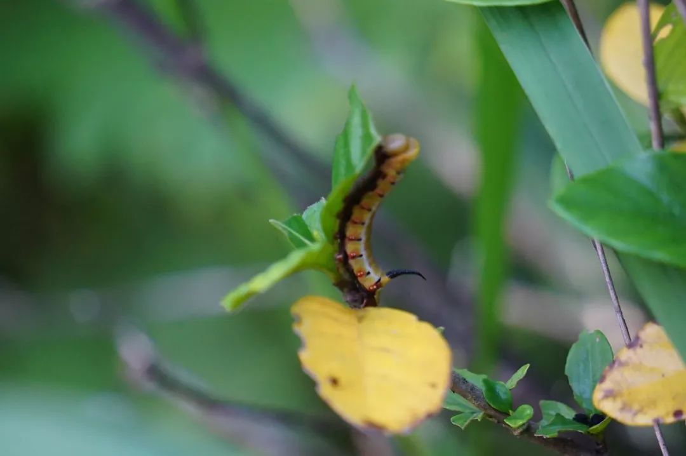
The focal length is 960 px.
Could you tell me the width of the blurred branch at x=221, y=411, in m?
-> 0.009 m
Please compute the straight-line distance between the narrow green leaf at x=492, y=188 and the blurred branch at x=221, y=411.
a: 0.166 m b: 0.280 m c: 0.470 m d: 0.099 m
-> d: 0.099 m
How far is the blurred branch at x=221, y=411 from me, looking through this camera?
a: 0.272 m b: 0.395 m
-> a: 0.272 m
